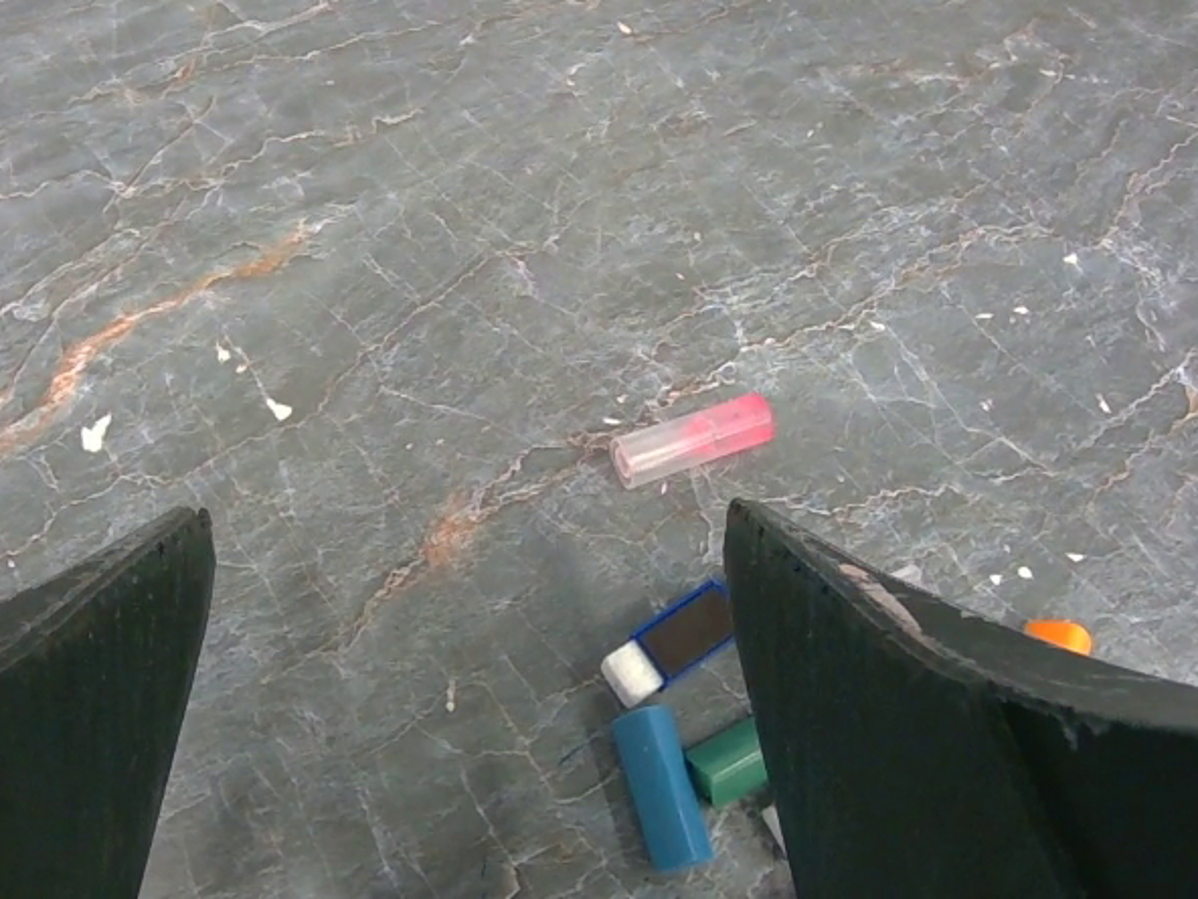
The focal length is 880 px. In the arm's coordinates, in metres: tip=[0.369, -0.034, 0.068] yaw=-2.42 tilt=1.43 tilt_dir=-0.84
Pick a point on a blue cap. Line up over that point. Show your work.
Blue cap: pixel (646, 736)
Spot straight below the gripper: (481, 628)
Gap right in the picture ≈ 0.034 m
Gap up in the picture ≈ -0.025 m
Picture right, in the arm's axes = (cos(yaw), sin(yaw)) = (cos(-2.42), sin(-2.42)) = (-0.751, -0.661)
Picture up, in the arm's axes = (-sin(yaw), cos(yaw)) = (0.661, -0.751)
Move = gap right × picture right + gap up × picture up = 0.034 × (-0.751, -0.661) + (-0.025) × (0.661, -0.751) = (-0.042, -0.004) m
New position = tip + move = (0.369, -0.034) + (-0.042, -0.004) = (0.327, -0.038) m
Distance to move = √((-0.042)² + (-0.004)²) = 0.042 m
Lined up before moving (within 0.02 m)? 0.042 ≥ 0.02, so no
